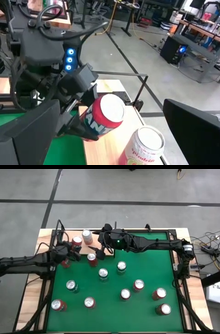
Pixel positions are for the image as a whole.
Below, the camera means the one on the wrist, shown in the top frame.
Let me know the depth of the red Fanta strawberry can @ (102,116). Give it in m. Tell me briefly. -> The camera sees the red Fanta strawberry can @ (102,116) at a depth of 0.254 metres.
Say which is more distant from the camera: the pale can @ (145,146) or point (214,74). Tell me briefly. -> Of the two, the pale can @ (145,146) and point (214,74), the farther is point (214,74).
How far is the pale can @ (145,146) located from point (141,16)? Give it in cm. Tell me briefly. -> The vector from the pale can @ (145,146) to point (141,16) has a length of 526.0 centimetres.
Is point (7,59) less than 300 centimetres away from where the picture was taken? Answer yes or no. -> yes
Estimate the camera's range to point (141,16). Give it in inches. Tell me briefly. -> Point (141,16) has a depth from the camera of 193.6 inches.
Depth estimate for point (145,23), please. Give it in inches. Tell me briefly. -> The distance from the camera to point (145,23) is 195.7 inches.
